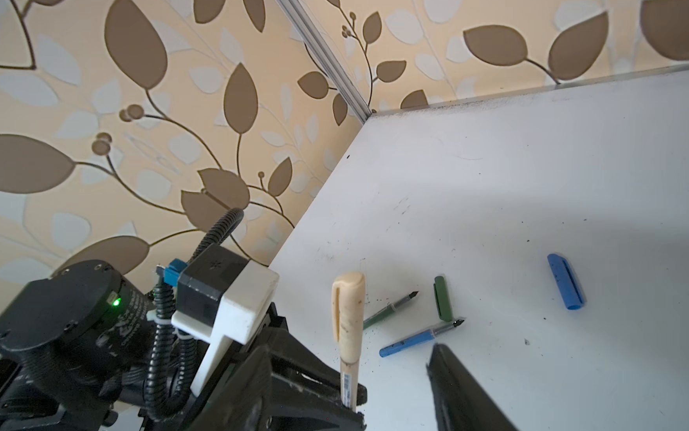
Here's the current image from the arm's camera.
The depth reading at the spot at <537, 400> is 250 mm.
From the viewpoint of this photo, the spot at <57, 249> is 518 mm away.
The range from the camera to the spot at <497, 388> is 274 mm.
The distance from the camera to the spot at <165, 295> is 162 mm.
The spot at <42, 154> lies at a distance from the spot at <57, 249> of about 167 mm.
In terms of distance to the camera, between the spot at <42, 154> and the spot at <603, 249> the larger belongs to the spot at <42, 154>.
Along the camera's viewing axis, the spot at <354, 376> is 163 mm out.
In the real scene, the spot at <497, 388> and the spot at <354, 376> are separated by 204 mm, point to point.
